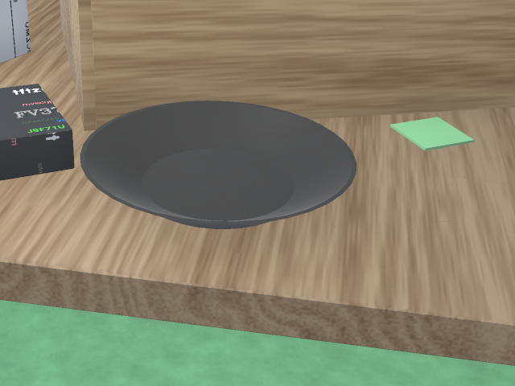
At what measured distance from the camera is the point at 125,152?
554 millimetres

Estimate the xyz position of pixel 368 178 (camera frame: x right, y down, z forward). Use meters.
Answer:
(0.076, -0.010, 0.569)

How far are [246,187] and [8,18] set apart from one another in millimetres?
309

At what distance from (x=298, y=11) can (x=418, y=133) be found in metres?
0.132

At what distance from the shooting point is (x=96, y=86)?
1.942 ft

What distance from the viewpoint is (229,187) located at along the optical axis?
0.537 meters

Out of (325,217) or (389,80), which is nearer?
(325,217)

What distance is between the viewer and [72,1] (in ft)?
2.054

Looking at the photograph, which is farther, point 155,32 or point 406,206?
point 155,32

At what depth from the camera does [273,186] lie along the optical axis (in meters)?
0.542

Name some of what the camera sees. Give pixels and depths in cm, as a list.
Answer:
- tile (431, 133): 63.6 cm

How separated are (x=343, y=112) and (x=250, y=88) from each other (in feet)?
0.267

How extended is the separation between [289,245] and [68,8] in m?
0.313

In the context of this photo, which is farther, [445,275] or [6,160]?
[6,160]

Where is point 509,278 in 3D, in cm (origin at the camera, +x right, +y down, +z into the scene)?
(14.4, 4.9, 46.9)

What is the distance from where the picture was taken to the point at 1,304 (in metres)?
1.935

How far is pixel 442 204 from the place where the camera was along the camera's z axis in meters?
0.542

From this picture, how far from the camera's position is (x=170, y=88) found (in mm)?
608
